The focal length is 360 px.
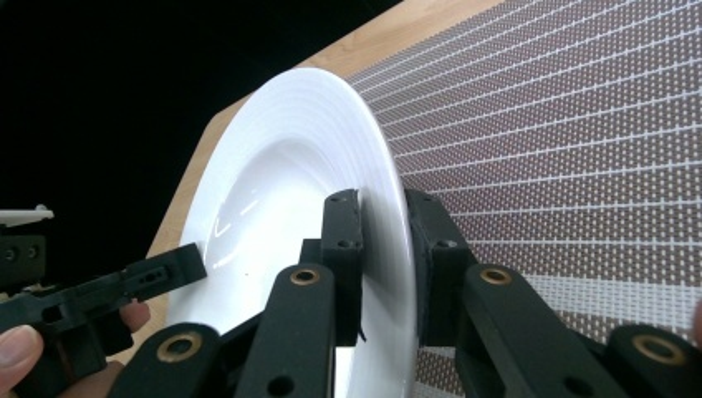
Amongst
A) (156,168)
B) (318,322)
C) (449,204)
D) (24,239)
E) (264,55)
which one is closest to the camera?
(318,322)

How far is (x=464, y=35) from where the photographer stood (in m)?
0.21

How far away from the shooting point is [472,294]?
0.219ft

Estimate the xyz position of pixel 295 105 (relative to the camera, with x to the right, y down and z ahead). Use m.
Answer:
(-0.024, -0.041, 0.160)

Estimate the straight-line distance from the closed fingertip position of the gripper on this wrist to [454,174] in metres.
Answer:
0.07

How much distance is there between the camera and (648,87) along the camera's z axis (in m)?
0.13

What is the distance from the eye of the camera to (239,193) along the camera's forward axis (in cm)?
21.1

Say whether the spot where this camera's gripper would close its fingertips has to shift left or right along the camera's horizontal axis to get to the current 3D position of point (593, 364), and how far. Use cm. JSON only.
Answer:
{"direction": "right", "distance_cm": 2.5}

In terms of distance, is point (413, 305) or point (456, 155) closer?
point (413, 305)

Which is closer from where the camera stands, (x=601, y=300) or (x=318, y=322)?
(x=318, y=322)

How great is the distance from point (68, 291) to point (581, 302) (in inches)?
9.00

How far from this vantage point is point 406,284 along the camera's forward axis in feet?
0.25

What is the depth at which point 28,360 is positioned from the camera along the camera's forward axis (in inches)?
6.64

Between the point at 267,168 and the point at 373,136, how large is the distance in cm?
11.2

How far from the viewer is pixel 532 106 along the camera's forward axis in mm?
156

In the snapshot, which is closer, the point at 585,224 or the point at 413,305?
the point at 413,305

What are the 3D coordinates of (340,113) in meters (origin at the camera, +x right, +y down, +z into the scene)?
(-0.003, -0.027, 0.114)

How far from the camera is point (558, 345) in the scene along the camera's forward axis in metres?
0.05

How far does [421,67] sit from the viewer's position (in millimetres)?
226

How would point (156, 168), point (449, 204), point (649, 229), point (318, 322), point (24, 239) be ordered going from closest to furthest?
point (318, 322)
point (649, 229)
point (449, 204)
point (24, 239)
point (156, 168)

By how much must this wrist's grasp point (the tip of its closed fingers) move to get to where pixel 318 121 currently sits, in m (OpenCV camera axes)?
(-0.021, -0.036, 0.026)

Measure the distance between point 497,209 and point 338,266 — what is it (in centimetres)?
9.6

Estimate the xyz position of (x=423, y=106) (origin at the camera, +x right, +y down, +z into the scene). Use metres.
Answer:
(0.042, -0.053, 0.209)

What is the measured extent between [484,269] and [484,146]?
10.7 centimetres

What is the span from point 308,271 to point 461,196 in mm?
109

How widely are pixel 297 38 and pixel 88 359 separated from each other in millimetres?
1296

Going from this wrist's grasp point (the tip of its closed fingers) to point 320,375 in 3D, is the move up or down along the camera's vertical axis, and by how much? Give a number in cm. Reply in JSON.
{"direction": "down", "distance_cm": 1.8}
